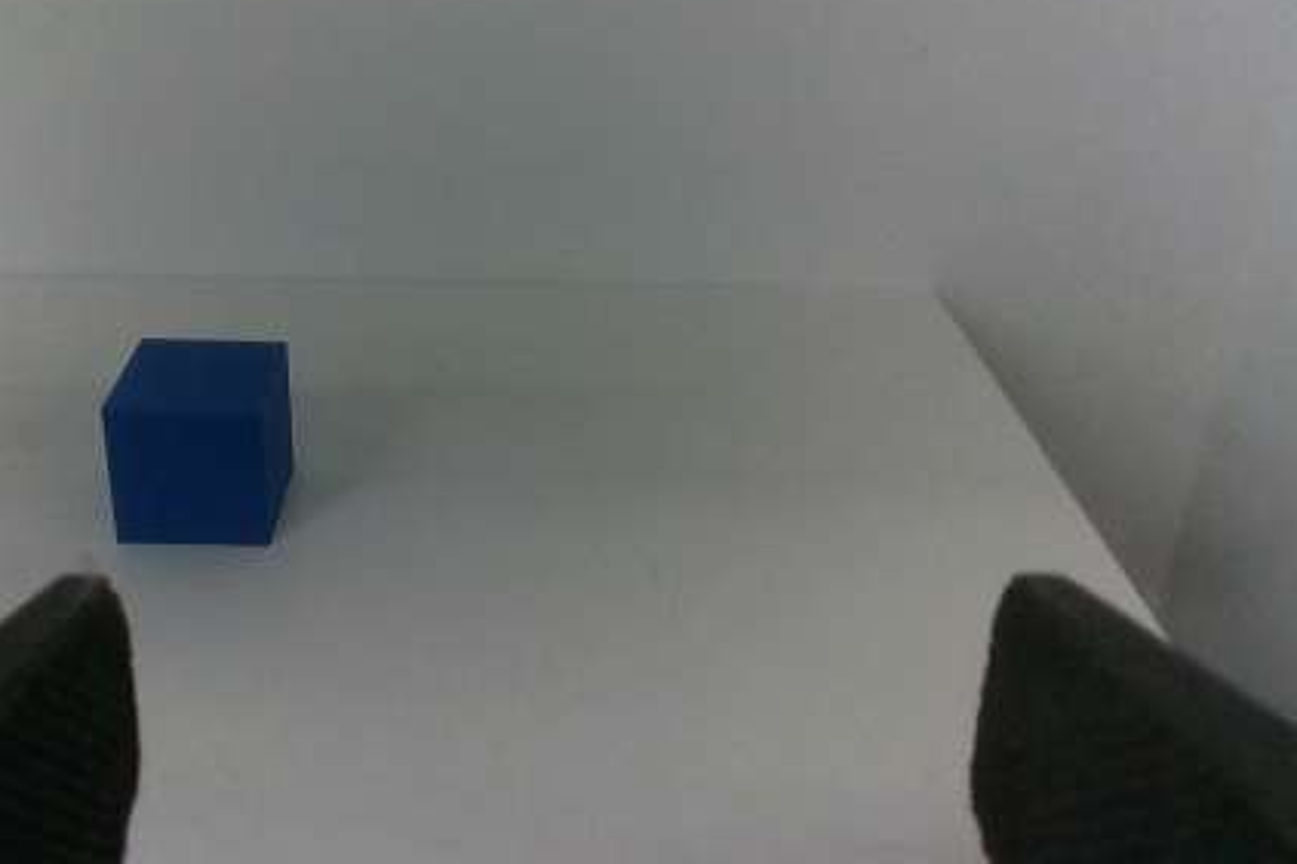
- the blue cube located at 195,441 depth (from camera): 43.8 cm
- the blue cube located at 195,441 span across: 6.1 cm
